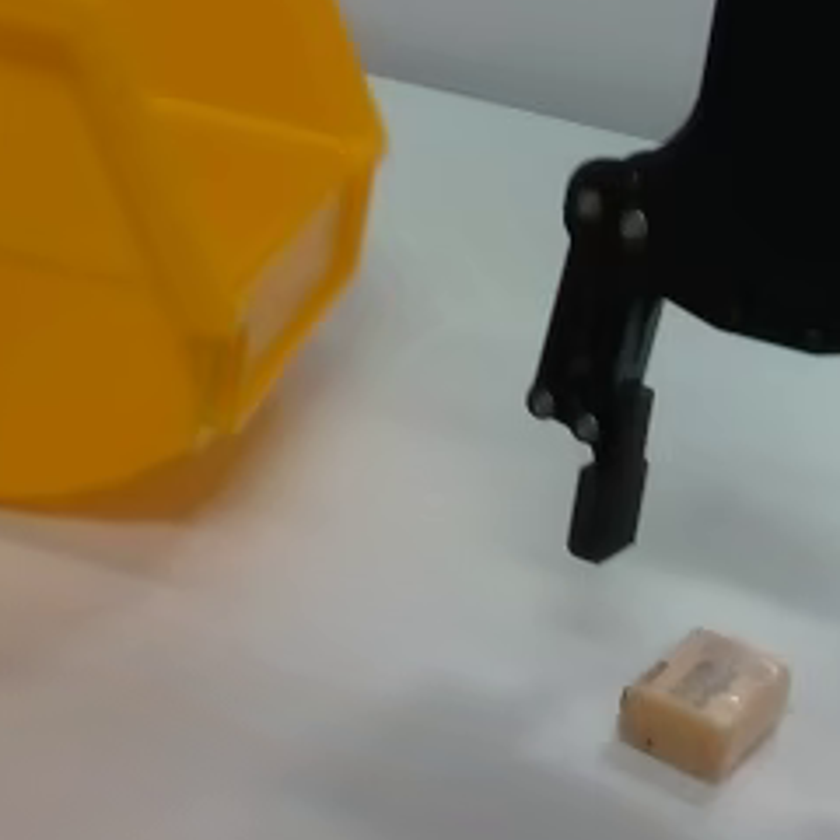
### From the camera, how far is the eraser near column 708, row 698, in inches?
Approximately 15.9 inches.

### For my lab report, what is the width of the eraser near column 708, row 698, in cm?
Maybe 2.7 centimeters.

